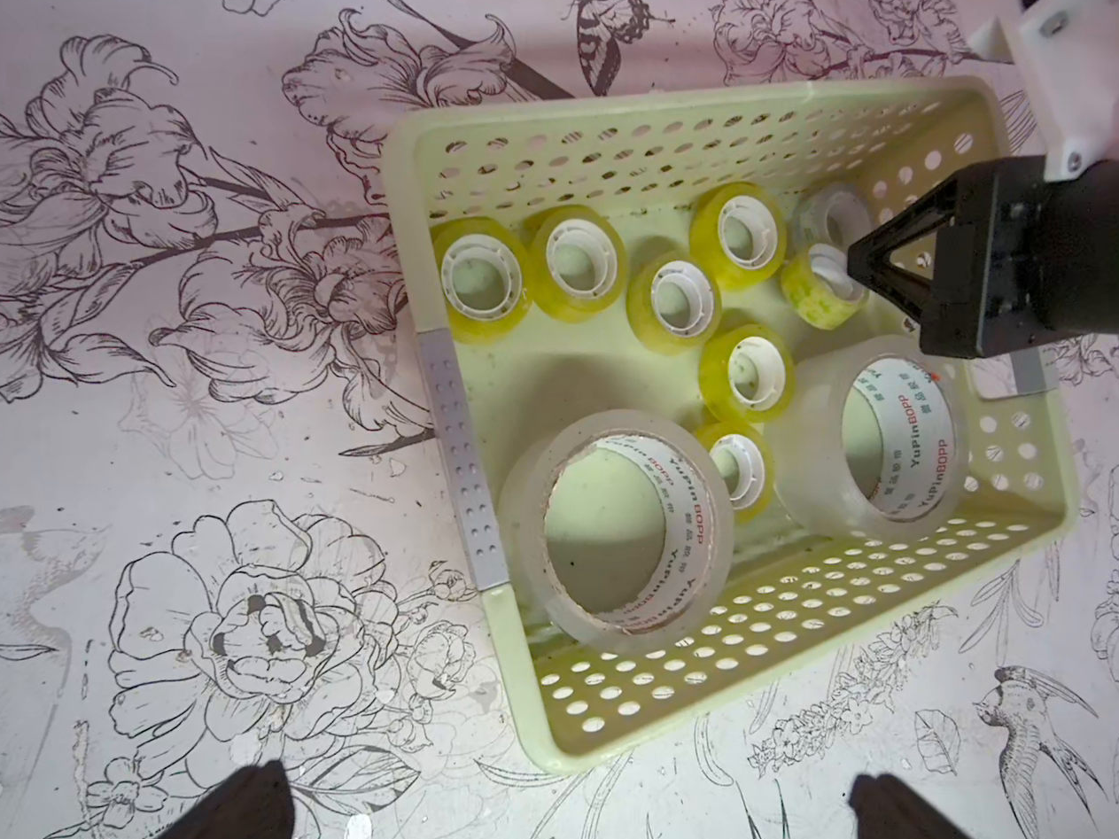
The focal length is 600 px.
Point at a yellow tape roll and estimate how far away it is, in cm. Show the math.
Position in the image: (736, 220)
Edge pixels: (691, 249), (782, 223)
Size in pixels = √((782 - 691)² + (249 - 223)²) = 95 px
Actual size ≈ 5.1 cm
Depth = focal length × actual size / size in pixels = 600 × 5.1 / 95 = 32.2 cm
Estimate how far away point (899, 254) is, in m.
0.309
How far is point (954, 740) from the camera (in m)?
0.367
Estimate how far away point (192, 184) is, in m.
0.238
